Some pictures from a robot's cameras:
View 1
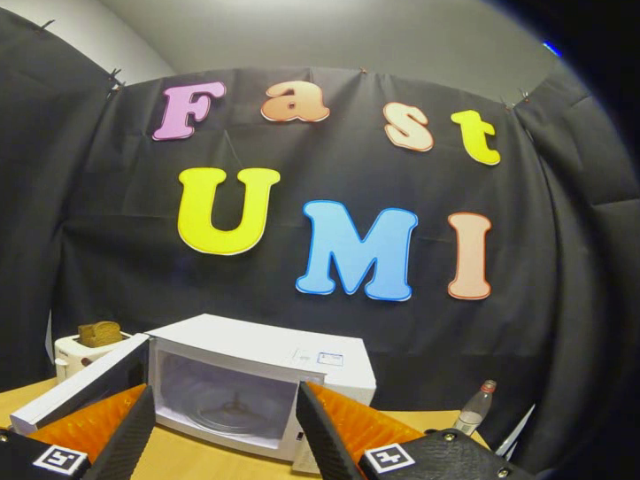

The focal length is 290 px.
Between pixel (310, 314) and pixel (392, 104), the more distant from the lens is pixel (392, 104).
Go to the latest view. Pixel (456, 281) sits 82.9 centimetres from the camera.
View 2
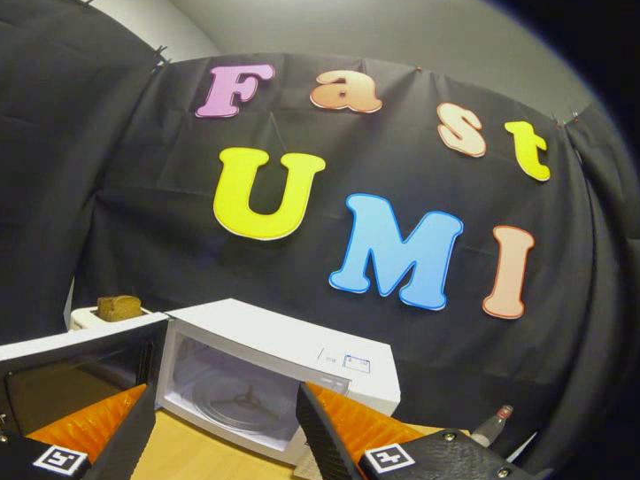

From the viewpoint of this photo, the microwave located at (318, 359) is 40.7 centimetres away.
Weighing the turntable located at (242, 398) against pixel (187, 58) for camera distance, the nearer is the turntable located at (242, 398).
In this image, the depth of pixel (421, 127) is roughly 84.5 centimetres.
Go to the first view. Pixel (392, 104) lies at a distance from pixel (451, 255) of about 63.9 centimetres.
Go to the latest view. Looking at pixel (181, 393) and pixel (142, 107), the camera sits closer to pixel (181, 393).
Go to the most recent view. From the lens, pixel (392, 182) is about 82.4 centimetres away.
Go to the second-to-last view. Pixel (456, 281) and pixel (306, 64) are 124.2 centimetres apart.
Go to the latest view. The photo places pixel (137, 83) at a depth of 91.8 centimetres.
